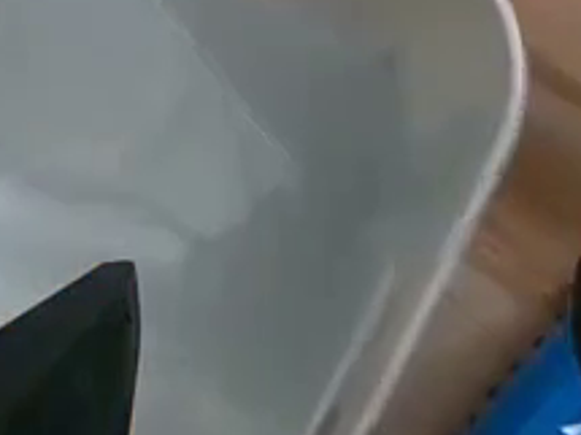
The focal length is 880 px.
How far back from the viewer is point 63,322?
0.084m

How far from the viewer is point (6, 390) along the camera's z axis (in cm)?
7.0

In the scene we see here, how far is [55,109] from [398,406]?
106 mm

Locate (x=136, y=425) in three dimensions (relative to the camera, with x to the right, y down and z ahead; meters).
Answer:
(-0.036, 0.048, 0.208)

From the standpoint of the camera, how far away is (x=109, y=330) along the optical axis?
0.088m

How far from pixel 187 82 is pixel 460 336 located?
87mm

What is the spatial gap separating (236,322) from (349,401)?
3.2 centimetres

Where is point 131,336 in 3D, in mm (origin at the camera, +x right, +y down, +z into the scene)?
(-17, 13, 97)

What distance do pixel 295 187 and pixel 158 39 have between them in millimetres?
48

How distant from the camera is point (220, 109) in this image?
0.205 metres

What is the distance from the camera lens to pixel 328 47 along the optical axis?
7.99 inches

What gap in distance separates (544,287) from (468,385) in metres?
0.028

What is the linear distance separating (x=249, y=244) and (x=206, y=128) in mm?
29

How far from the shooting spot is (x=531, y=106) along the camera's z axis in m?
0.201

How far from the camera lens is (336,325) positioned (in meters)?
0.205

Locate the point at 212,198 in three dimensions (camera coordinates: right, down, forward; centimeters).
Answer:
(-1.8, -0.5, 20.6)

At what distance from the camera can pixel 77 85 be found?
0.206 metres

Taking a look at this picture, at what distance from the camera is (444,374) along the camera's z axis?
20.4cm
